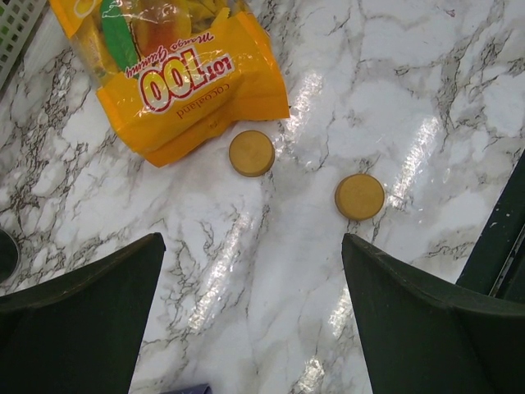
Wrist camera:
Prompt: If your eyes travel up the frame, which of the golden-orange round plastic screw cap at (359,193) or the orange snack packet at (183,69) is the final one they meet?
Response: the orange snack packet

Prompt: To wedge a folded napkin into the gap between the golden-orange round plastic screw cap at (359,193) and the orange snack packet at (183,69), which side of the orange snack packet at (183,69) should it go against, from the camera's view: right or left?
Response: right

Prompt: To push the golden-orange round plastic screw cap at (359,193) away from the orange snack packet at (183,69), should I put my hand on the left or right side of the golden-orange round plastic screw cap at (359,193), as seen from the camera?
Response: left

